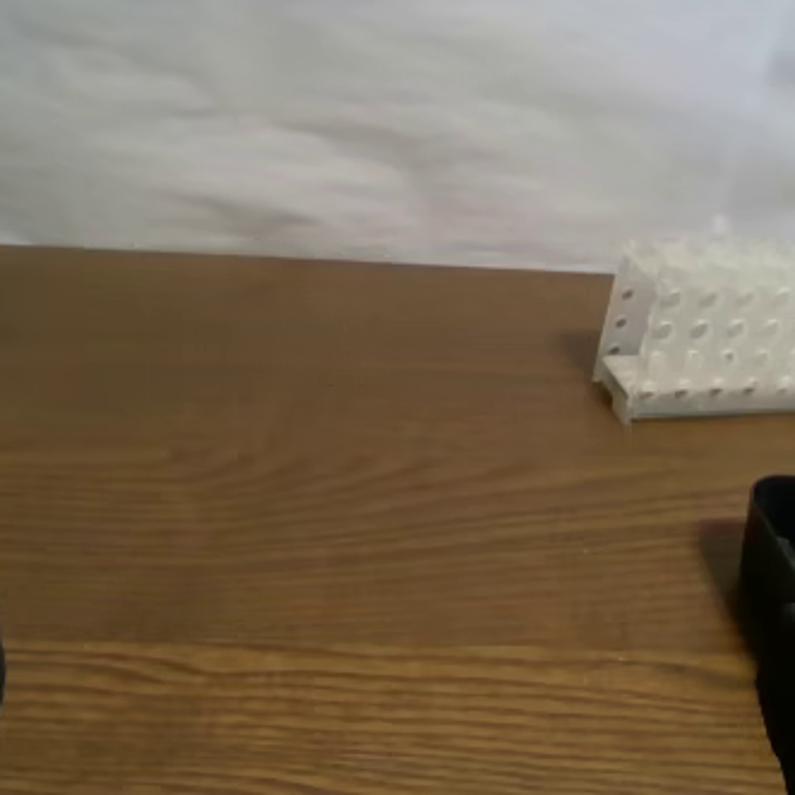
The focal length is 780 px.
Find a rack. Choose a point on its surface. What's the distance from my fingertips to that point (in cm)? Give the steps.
Where the fingertips would meet: at (378, 652), depth ≈ 9.7 cm
Rack: at (774, 339), depth ≈ 44.4 cm
Ahead = object depth - fingertip depth = 44.4 - 9.7 = 34.7 cm
Right of the fingertips ≈ 22.8 cm
Down from the fingertips ≈ -5.1 cm
Total distance = sqrt(ahead^2 + right^2 + down^2) = sqrt(34.7^2 + 22.8^2 + (-5.1)^2) = 41.8 cm
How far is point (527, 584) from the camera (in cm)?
34.4
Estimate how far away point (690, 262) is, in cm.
42.5
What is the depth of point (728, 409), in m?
0.464
